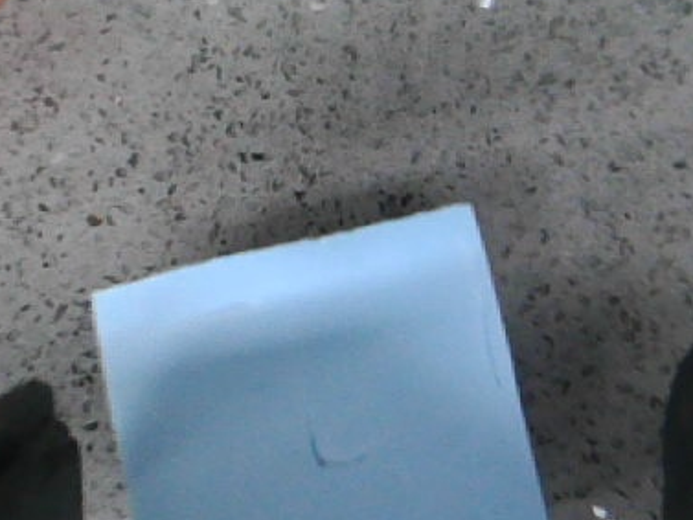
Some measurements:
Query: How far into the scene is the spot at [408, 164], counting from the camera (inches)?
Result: It's roughly 7.6 inches from the lens.
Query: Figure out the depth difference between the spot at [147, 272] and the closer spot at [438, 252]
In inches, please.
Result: by 2.5 inches
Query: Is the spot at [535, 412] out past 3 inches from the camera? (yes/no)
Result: yes
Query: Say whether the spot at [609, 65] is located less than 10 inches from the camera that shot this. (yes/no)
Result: yes
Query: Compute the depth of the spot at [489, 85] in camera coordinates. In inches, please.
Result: The depth is 7.6 inches.
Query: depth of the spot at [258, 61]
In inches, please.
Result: 7.8 inches from the camera.
